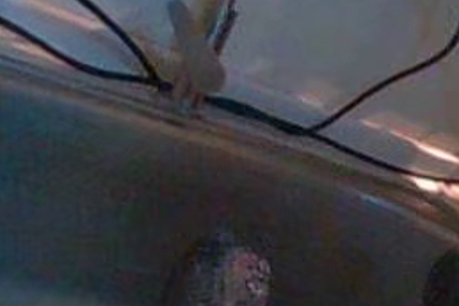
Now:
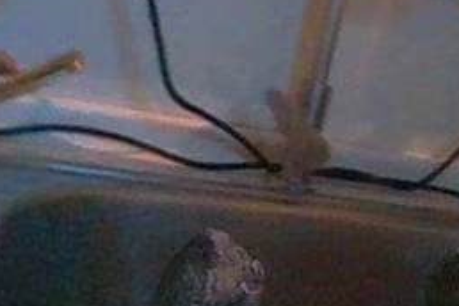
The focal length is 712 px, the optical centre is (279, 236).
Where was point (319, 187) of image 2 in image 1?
[208, 114]
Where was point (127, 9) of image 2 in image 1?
out of view
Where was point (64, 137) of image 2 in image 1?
out of view
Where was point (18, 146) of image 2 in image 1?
out of view
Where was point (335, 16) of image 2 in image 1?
out of view
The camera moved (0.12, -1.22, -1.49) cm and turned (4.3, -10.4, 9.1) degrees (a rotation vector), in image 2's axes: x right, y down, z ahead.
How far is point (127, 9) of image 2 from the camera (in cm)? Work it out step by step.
In image 1: out of view, so can't triangulate
Depth by eye ≈ 54.7 cm
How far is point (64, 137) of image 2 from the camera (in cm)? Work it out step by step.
In image 1: out of view, so can't triangulate
Depth by eye ≈ 56.2 cm
